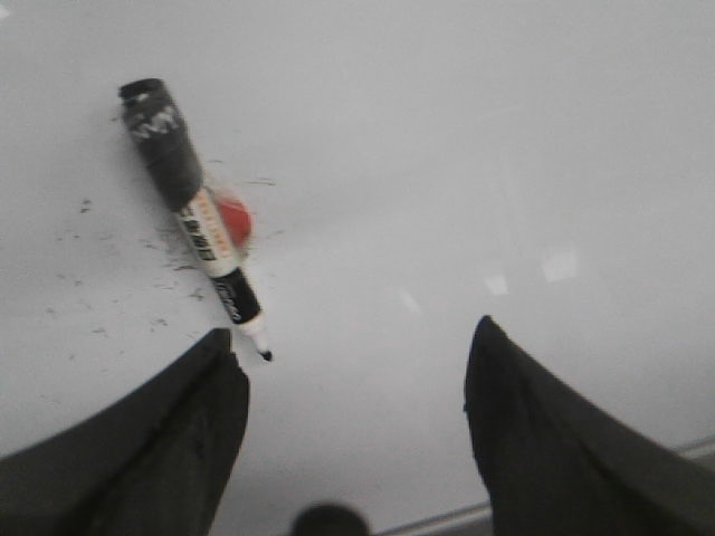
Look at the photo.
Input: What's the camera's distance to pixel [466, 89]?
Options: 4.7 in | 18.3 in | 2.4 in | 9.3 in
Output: 9.3 in
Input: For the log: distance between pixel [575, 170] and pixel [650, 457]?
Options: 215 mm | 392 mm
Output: 215 mm
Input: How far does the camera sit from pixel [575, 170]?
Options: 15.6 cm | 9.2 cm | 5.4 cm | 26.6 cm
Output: 26.6 cm
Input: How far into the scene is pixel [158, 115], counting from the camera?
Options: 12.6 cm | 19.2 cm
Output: 19.2 cm
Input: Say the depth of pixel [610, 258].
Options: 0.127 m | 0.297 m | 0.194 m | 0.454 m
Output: 0.297 m
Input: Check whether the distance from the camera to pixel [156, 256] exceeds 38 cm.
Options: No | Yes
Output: No
